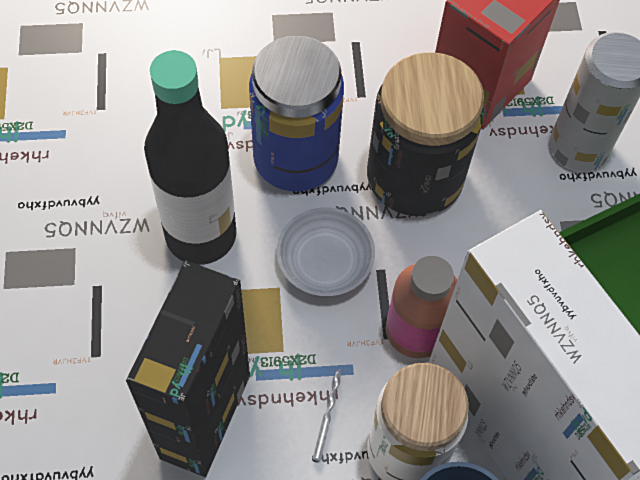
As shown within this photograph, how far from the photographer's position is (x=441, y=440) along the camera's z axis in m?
0.68

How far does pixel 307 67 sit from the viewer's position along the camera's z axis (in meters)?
0.80

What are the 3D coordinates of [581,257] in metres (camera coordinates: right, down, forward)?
(0.218, 0.015, 0.872)

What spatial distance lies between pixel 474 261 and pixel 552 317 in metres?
0.06

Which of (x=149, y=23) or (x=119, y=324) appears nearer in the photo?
(x=119, y=324)

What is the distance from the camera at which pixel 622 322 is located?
0.62 metres

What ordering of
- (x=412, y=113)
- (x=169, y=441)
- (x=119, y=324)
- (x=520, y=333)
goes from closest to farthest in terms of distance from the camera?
(x=520, y=333)
(x=169, y=441)
(x=412, y=113)
(x=119, y=324)

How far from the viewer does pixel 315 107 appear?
78.5 centimetres

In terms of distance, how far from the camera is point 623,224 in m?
0.89

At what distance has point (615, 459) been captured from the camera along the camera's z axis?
0.60m

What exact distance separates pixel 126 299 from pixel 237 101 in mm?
210

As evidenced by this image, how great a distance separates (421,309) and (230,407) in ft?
0.53

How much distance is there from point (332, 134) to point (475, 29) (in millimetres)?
141

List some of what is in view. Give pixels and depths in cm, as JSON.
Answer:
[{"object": "jar", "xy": [296, 112], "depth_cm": 78.6}, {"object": "box", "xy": [497, 43], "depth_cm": 82.6}]

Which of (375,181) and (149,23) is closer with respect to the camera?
(375,181)

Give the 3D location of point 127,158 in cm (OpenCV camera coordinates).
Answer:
(-16.7, -7.1, 90.6)

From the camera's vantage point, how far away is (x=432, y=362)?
817mm

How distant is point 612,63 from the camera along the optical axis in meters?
0.80
